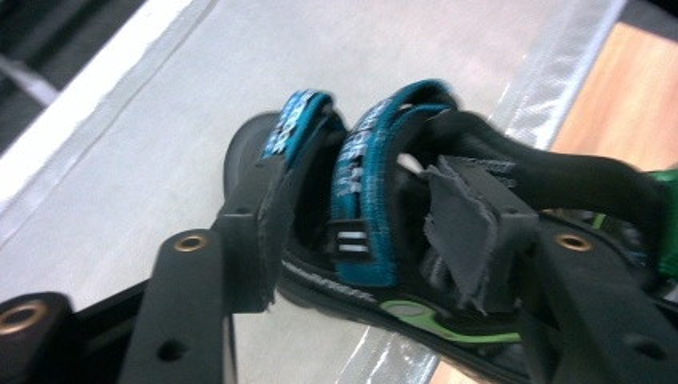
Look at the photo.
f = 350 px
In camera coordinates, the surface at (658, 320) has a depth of 53 millimeters.
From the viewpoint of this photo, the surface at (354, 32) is 436 millimeters away.
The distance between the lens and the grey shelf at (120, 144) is 407 millimeters.
